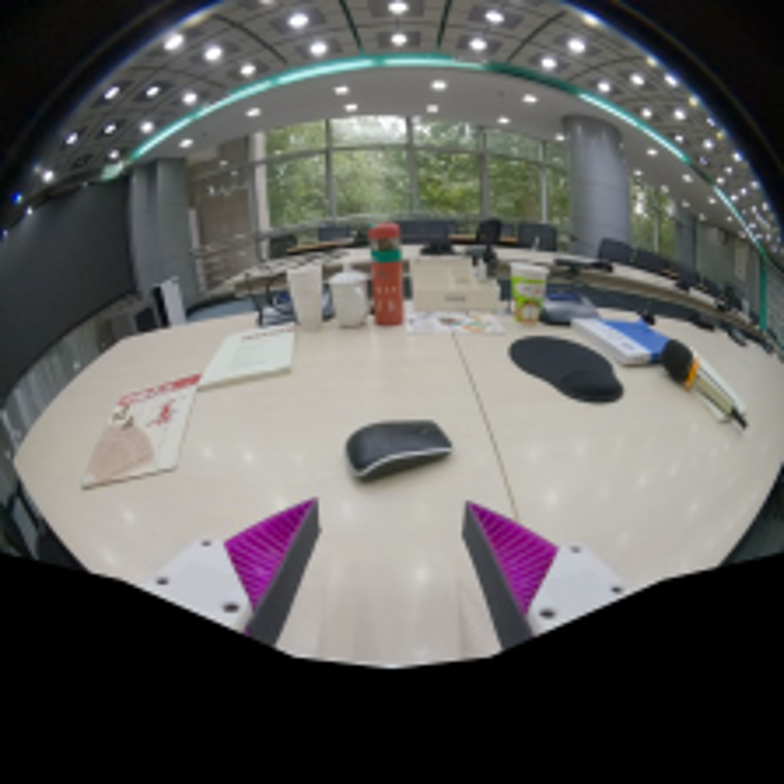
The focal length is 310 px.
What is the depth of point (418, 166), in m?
4.149
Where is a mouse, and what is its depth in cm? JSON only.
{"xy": [376, 449], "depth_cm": 29.3}
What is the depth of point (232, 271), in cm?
468.1
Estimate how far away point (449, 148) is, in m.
3.933
